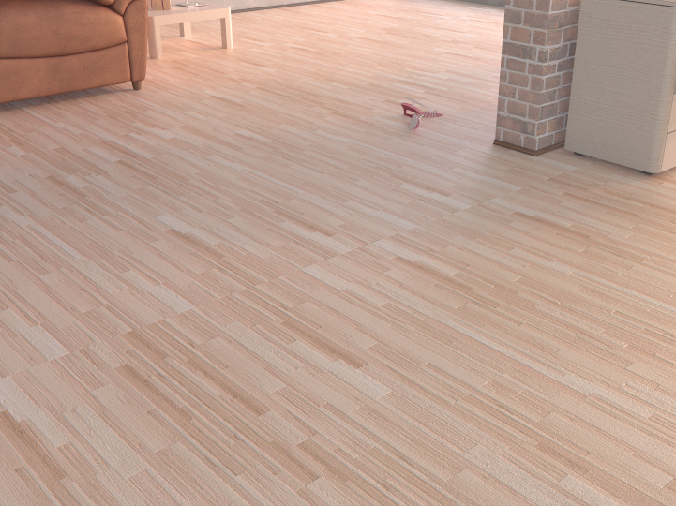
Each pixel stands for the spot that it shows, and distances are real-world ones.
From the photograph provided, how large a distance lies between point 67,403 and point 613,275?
1.43 meters

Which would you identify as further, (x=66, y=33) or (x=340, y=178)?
(x=66, y=33)

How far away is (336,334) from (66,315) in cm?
67

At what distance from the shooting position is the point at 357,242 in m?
2.47

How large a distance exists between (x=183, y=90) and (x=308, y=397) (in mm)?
2751

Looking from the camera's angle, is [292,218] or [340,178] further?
[340,178]

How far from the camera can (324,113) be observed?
3760 millimetres

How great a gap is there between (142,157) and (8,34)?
39.2 inches

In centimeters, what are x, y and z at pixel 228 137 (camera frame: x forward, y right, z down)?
(344, -45, -47)

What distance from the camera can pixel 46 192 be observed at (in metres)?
2.86

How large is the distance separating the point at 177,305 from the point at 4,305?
435 mm

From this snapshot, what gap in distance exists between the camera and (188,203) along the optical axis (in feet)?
9.05

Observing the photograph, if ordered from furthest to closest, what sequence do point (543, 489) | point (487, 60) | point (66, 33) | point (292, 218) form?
point (487, 60) > point (66, 33) > point (292, 218) > point (543, 489)

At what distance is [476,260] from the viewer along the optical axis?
7.70 ft

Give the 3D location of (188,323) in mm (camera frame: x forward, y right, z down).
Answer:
(2033, -361, 172)

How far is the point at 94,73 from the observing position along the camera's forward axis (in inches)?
156

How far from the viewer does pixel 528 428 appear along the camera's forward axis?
1.63 meters

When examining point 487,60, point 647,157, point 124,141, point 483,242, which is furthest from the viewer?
point 487,60

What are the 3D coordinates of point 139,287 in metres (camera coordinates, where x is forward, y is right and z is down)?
(2.21, -0.52, 0.09)

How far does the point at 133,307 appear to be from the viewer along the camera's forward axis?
6.92ft

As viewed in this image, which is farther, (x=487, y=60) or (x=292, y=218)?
(x=487, y=60)

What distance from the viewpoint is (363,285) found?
87.0 inches

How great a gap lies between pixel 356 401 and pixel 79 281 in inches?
36.4
